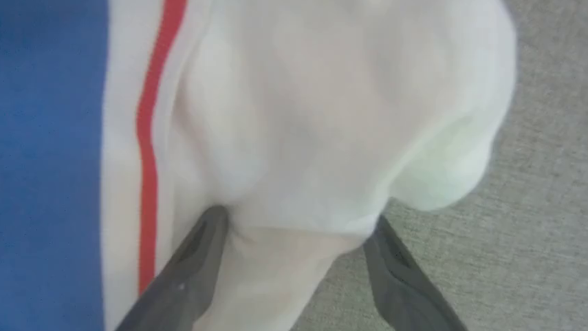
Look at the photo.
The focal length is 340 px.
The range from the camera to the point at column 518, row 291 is 10.2 cm.
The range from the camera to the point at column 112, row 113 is 8.4 cm.
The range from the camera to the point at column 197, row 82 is 8.4 cm.
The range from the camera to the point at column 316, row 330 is 10.5 cm.
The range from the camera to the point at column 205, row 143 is 8.7 cm.
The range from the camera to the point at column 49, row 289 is 8.9 cm.
